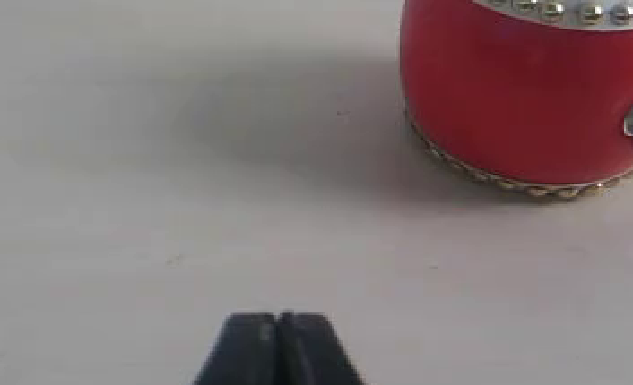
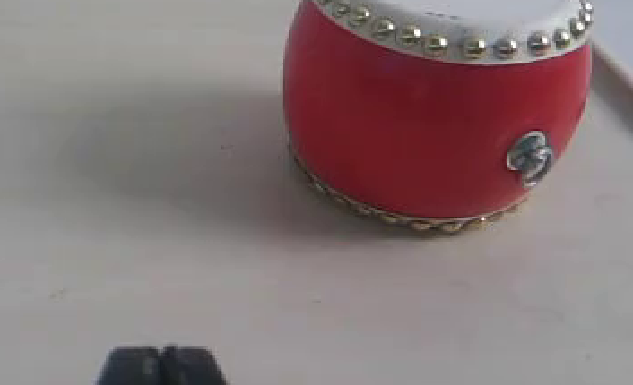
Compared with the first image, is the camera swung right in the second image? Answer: yes
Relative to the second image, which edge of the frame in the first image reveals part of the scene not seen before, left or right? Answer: left
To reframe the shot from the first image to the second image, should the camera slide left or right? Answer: right
